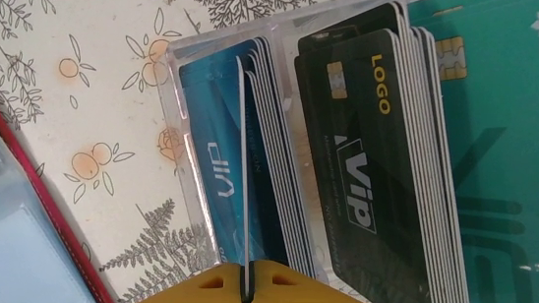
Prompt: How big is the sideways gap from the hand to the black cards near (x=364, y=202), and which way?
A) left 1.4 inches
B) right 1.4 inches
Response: B)

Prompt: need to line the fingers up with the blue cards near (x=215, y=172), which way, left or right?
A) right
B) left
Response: B)

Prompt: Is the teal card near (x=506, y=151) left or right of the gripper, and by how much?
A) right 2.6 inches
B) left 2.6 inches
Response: A)

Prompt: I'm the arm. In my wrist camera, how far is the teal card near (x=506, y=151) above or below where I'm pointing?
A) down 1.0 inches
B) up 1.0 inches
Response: B)

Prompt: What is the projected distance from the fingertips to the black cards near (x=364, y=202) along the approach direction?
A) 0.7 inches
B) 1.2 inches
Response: B)

